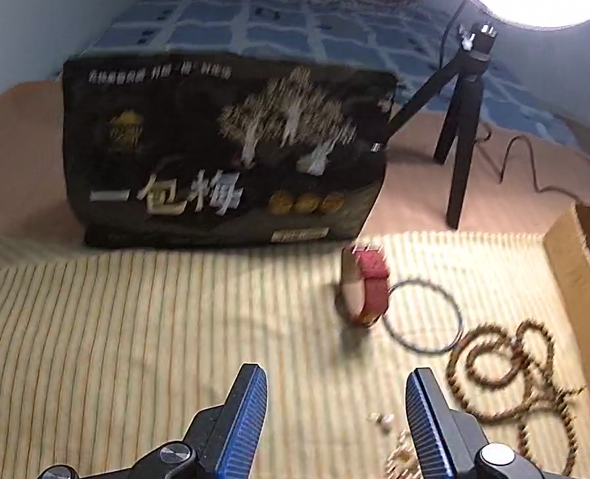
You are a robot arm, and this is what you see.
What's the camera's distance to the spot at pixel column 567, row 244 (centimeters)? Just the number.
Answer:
33.6
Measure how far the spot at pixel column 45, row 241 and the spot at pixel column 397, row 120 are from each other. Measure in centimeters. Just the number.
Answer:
35.0
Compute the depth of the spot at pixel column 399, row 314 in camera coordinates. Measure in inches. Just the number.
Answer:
11.8
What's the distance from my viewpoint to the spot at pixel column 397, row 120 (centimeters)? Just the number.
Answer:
39.8
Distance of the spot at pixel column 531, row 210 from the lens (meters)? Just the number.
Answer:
0.441
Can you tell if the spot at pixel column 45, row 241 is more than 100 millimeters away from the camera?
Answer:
yes
